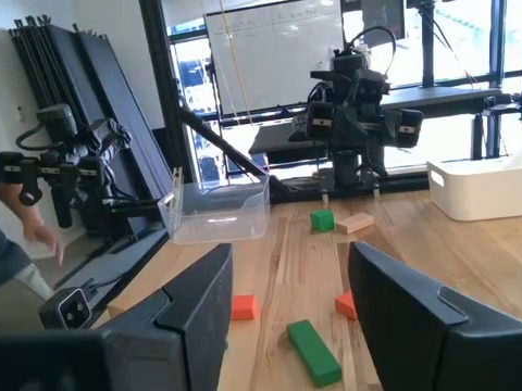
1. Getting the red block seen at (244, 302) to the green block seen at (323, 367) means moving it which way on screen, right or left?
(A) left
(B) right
(B)
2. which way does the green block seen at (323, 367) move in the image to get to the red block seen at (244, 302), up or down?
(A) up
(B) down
(A)
